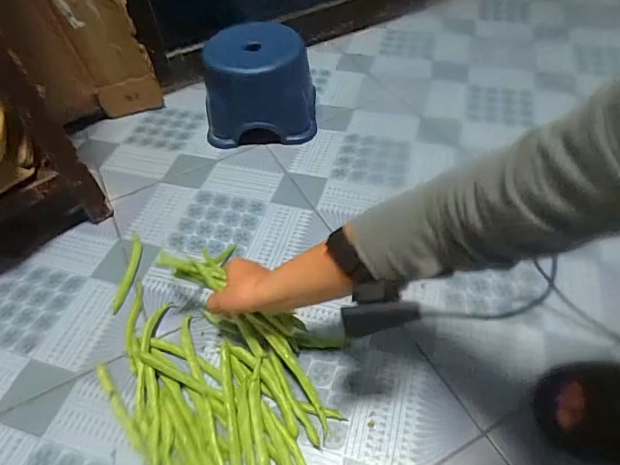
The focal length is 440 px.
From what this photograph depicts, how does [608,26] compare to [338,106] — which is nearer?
[338,106]

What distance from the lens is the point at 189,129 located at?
892mm

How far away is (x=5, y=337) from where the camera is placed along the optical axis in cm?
60.6

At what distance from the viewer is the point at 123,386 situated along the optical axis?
21.40 inches

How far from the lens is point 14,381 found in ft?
1.853

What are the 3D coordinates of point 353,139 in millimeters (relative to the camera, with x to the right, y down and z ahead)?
(83, -177, 833)

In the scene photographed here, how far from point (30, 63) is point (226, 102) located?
1.154 ft

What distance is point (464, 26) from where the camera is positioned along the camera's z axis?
1066 millimetres

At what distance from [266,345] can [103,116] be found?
64.8cm

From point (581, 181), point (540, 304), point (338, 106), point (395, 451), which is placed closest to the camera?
point (581, 181)

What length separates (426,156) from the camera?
2.595 feet

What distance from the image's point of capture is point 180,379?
0.533 m

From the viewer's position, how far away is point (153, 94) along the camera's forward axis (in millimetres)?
928

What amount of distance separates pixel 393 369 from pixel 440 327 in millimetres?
88

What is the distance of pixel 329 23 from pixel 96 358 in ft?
3.066

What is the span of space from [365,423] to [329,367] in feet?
0.260

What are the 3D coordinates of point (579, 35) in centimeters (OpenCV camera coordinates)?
(64.2, -46.8, 104.5)

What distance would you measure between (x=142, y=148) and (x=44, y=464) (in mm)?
556

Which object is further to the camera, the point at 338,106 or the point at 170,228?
the point at 338,106

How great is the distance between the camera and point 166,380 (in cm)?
53.2

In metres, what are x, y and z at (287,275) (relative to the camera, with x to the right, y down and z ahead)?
(-0.023, 0.045, 0.452)

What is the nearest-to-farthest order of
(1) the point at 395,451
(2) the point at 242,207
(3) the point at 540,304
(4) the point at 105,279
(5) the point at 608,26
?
1. (1) the point at 395,451
2. (3) the point at 540,304
3. (4) the point at 105,279
4. (2) the point at 242,207
5. (5) the point at 608,26

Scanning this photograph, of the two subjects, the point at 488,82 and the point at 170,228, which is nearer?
the point at 170,228
